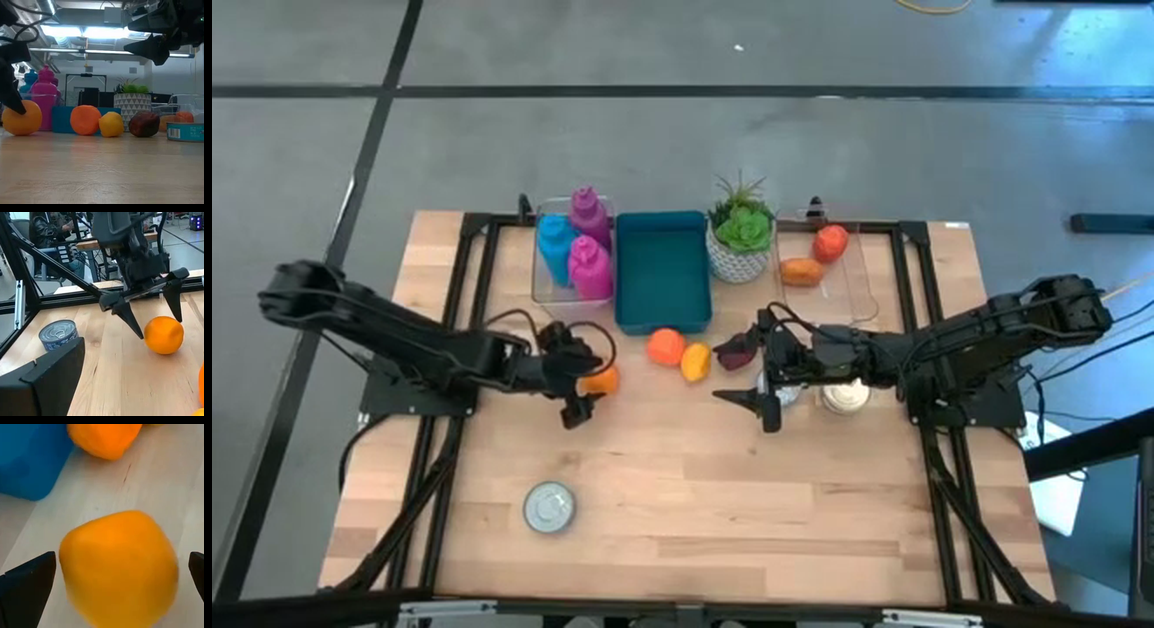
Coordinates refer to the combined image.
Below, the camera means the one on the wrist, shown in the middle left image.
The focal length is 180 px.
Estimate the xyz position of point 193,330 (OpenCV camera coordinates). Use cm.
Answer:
(20.7, 3.7, 39.5)

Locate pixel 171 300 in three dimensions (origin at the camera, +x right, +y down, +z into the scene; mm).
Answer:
(140, -28, 353)

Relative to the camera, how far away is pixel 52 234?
1.863m

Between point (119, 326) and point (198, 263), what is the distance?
10.118ft

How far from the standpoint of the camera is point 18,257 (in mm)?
567

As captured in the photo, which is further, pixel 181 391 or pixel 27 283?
pixel 27 283

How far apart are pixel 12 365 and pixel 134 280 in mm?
321

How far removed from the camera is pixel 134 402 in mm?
283

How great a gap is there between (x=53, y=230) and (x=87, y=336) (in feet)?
5.546

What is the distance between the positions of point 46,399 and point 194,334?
384mm

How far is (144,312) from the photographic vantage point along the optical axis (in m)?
0.503

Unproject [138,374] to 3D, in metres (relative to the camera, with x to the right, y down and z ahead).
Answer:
(0.067, 0.109, 0.326)

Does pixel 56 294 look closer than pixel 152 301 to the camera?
No

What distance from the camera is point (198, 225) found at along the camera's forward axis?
196.96 inches

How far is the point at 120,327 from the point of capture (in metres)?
0.468

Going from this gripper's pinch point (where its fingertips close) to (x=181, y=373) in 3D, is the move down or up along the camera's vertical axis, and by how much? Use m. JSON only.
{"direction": "down", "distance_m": 0.087}

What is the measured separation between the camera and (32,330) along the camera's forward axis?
54.4cm

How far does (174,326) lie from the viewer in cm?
32.3

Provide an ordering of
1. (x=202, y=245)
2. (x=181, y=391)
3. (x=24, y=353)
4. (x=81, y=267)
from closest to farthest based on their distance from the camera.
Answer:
(x=181, y=391) → (x=24, y=353) → (x=81, y=267) → (x=202, y=245)

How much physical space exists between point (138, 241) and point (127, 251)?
25mm

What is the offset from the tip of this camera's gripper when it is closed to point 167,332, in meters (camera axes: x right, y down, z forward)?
(0.092, 0.016, 0.215)

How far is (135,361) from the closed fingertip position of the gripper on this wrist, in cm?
26.3

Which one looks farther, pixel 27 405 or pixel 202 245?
pixel 202 245

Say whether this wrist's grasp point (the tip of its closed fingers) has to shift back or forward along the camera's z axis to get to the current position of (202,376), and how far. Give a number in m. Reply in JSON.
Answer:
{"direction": "forward", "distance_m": 0.128}

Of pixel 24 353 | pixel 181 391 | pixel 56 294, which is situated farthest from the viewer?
pixel 56 294

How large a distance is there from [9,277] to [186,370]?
14.318 feet

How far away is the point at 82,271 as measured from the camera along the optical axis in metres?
2.104
